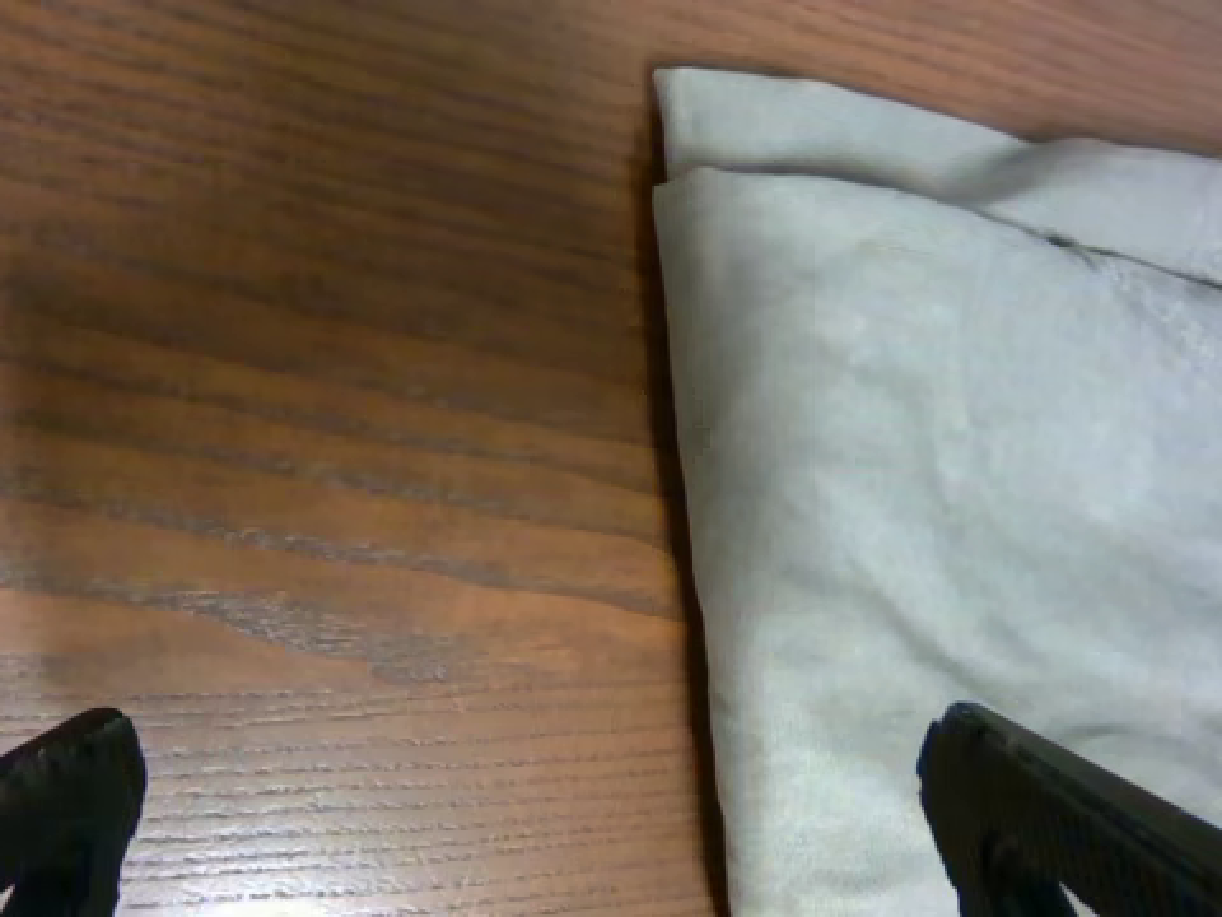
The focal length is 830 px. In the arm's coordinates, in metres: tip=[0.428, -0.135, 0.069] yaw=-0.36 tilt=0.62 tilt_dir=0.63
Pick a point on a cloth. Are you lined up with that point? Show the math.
Cloth: pixel (1014, 393)
Spot straight below the gripper: (386, 641)
Error right in the picture ~ 0.164 m
Error up in the picture ~ 0.059 m
Picture right, in the arm's axes = (cos(yaw), sin(yaw)) = (cos(-0.36), sin(-0.36)) = (0.936, -0.352)
Picture up, in the arm's axes = (-sin(yaw), cos(yaw)) = (0.352, 0.936)
Move = error right * picture right + error up * picture up = 0.164 * (0.936, -0.352) + 0.059 * (0.352, 0.936) = (0.174, -0.003) m
Target = tip + move = (0.428, -0.135) + (0.174, -0.003) = (0.602, -0.138) m
Distance to move = sqrt(0.174**2 + (-0.003)**2) = 0.174 m
Lined up (within 0.02 m)? 0.174 >= 0.02, so no
